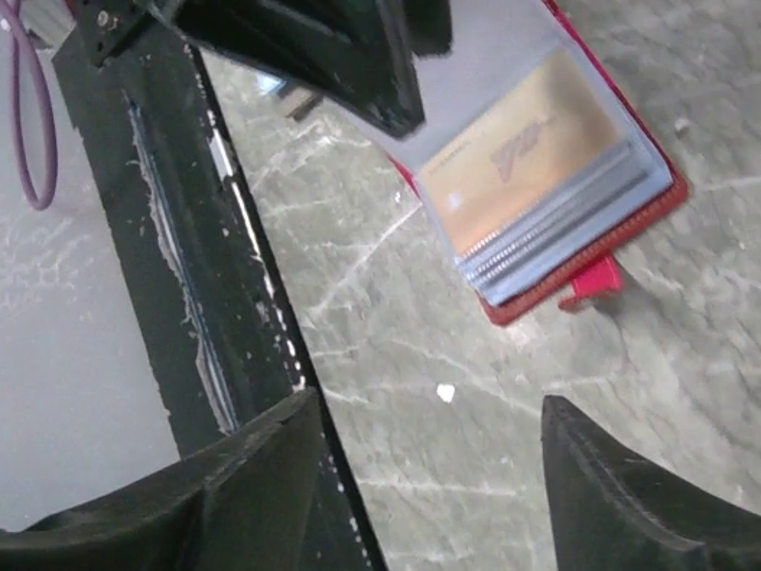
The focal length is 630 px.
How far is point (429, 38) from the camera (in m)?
0.226
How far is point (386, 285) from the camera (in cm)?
33.0
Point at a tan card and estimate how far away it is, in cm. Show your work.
Location: (545, 130)
Edge pixels: (437, 212), (593, 91)
Size in the image = √((593 - 437)² + (212 - 91)²) = 197 px
Actual size ≈ 8.5 cm
Distance = focal length × actual size / size in the image = 630 × 8.5 / 197 = 27.2 cm
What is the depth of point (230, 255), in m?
0.385
